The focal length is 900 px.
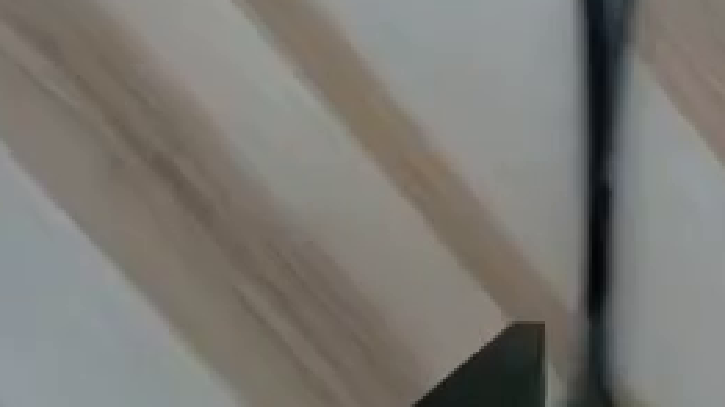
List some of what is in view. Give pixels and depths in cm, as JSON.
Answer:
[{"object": "dark metal utensil", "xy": [596, 40], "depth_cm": 13.9}]

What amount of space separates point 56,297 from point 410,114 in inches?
2.58

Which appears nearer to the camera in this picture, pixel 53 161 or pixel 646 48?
pixel 646 48

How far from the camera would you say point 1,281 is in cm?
16.3

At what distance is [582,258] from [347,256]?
0.126 feet

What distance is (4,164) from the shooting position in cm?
16.0

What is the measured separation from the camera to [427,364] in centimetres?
15.2

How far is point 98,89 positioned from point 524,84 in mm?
67

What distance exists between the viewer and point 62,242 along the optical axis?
0.526 feet

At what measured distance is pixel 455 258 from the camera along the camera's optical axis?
149 millimetres

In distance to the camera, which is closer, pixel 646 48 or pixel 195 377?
pixel 646 48

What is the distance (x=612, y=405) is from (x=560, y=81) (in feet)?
0.180

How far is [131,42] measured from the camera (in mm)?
154

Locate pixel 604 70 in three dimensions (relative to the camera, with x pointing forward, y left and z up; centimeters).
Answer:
(13.9, -3.8, 2.1)

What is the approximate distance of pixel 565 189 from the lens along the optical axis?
144 mm

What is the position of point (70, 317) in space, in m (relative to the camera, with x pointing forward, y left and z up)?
(0.162, 0.046, -0.019)

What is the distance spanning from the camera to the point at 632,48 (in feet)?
0.455

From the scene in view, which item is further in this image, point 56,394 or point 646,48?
point 56,394
